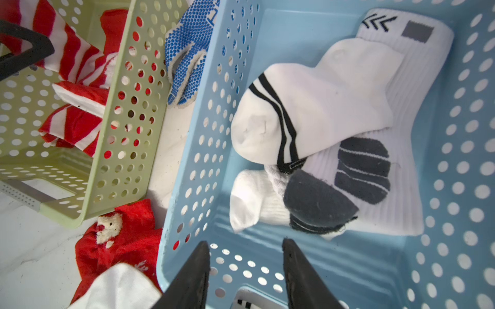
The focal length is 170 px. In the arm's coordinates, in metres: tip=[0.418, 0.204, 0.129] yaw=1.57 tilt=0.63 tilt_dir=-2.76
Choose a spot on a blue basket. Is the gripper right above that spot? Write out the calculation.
Blue basket: pixel (187, 161)
Spot straight below the gripper: (267, 214)
Offset right in the picture ~ -0.055 m
Offset up in the picture ~ 0.047 m
Picture right, in the arm's axes = (cos(yaw), sin(yaw)) = (cos(1.57), sin(1.57)) = (0.001, 1.000)
Picture up, in the arm's axes = (-sin(yaw), cos(yaw)) = (-1.000, 0.001)
Move = offset right * picture right + offset up * picture up = -0.055 * (0.001, 1.000) + 0.047 * (-1.000, 0.001) = (-0.047, -0.055) m
Goal = tip + move = (0.418, 0.204) + (-0.047, -0.055) = (0.371, 0.149) m
Distance to move = sqrt((-0.047)**2 + (-0.055)**2) = 0.072 m
Lined up (within 0.02 m)? 0.072 >= 0.02, so no
